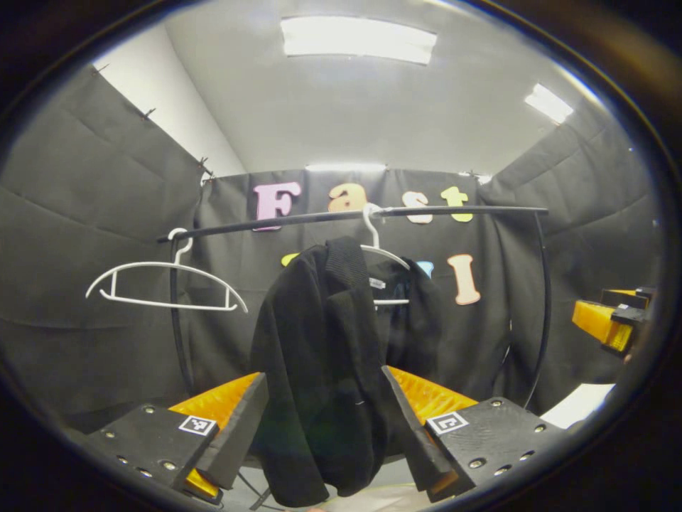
How far is the black jacket seen at (x=321, y=356) located from the surface at (x=358, y=353), in cm? Format: JSON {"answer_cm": 4.9}
what's the real distance the surface at (x=318, y=363) to the surface at (x=394, y=319)
Use cm. Format: JSON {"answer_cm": 22.6}
Report the depth value at the black jacket seen at (x=321, y=356). Use cm. Format: JSON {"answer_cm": 26.3}
Please report the distance between the lens and the surface at (x=318, y=363). Use cm. Format: JSON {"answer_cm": 25.9}
